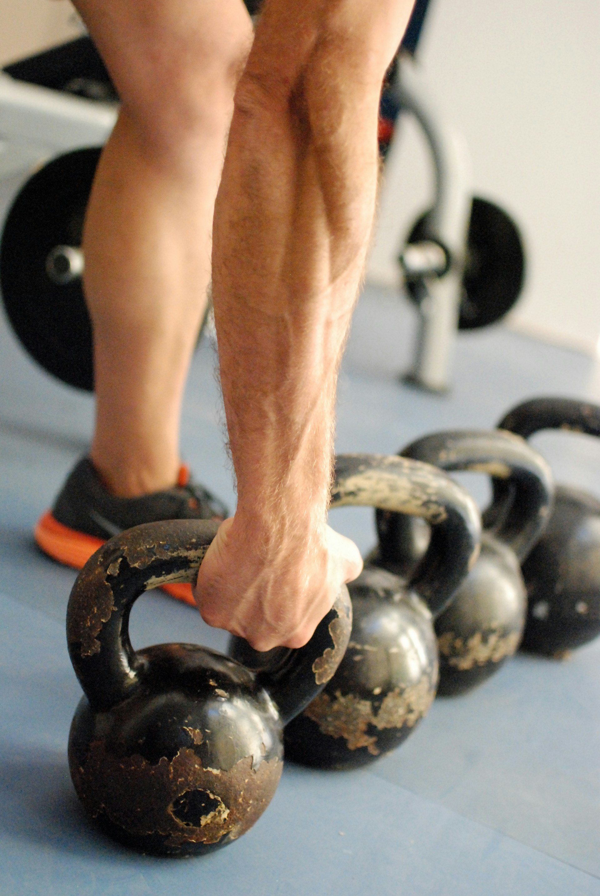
<question>Find the depth of the white metal gym frame at x=440, y=236. [centimetres]</question>
<answer>221</answer>
<question>Say how far the black weight plate at x=483, y=265 is from the black kettlebell at x=177, y=705. [centimetres]</question>
<answer>192</answer>
<question>Kindly provide the distance between the white metal gym frame at x=440, y=236 and the point at x=80, y=131. [centimetres]</question>
<answer>63</answer>
<question>The black weight plate at x=483, y=265 — depth? [centimetres]</question>
<answer>265</answer>
<question>Give me the range from the camera to the point at x=80, y=131. [centimetres]</question>
<answer>199</answer>
<question>Estimate how far from the lens the point at x=1, y=17 is. [centimetres]</question>
<answer>307</answer>
